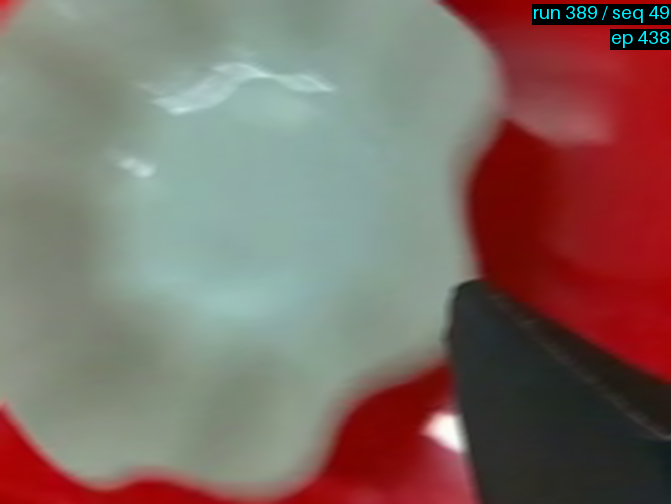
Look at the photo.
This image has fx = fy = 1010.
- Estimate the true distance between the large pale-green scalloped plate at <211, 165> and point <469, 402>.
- Estimated: 10.2 inches.
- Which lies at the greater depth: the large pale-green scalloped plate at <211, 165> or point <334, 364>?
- The large pale-green scalloped plate at <211, 165> is farther.
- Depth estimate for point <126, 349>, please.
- It's 14.8 inches away.
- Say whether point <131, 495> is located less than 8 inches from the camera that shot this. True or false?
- false
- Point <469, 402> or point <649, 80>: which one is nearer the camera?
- That's point <469, 402>.
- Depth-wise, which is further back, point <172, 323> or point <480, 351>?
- The farther one is point <172, 323>.
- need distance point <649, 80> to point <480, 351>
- approx 10.1 inches
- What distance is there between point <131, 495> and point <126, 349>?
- Best guess: 2.7 inches.
